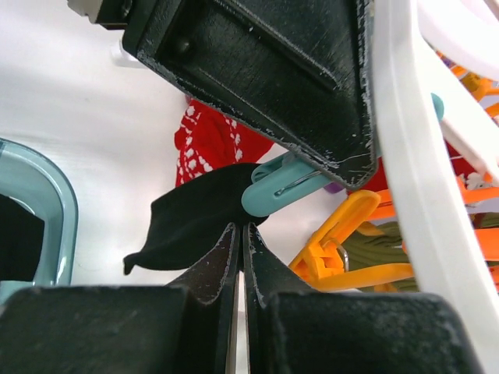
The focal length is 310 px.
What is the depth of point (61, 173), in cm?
31.2
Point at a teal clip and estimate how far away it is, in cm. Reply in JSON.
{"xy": [284, 179], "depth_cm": 11.7}
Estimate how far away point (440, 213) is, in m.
0.091
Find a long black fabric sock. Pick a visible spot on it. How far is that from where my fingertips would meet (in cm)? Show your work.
Where the fingertips would meet: pixel (241, 231), depth: about 14.9 cm
Long black fabric sock: pixel (21, 229), depth: about 34.1 cm
Ahead = object depth - fingertip depth = 34.1 - 14.9 = 19.2 cm
Right of the fingertips: about -25.4 cm
Down from the fingertips: about 2.5 cm
Total distance = sqrt(ahead^2 + right^2 + down^2) = sqrt(19.2^2 + (-25.4)^2 + 2.5^2) = 31.9 cm
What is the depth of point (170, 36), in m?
0.079
